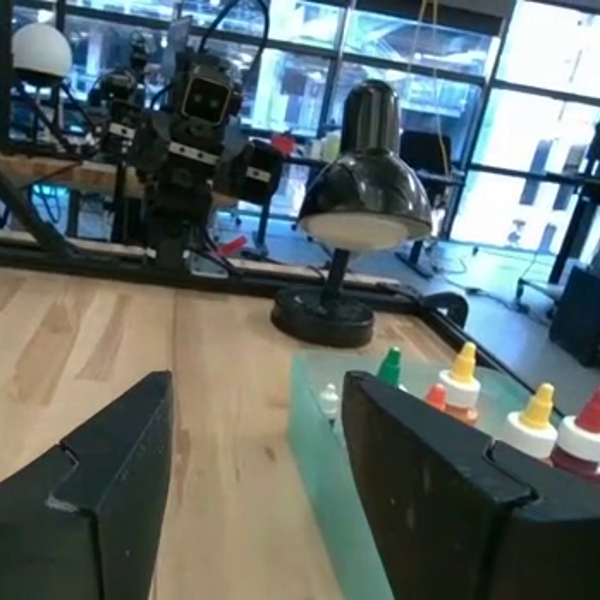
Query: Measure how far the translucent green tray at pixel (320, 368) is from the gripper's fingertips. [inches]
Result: 13.7 in
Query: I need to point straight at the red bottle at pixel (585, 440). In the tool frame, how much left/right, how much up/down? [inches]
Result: 7.8 in to the right / 5.0 in down
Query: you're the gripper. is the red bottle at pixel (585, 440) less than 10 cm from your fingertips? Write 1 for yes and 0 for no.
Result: 0
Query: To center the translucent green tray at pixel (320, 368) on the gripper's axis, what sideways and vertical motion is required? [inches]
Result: 2.7 in to the right / 5.8 in down
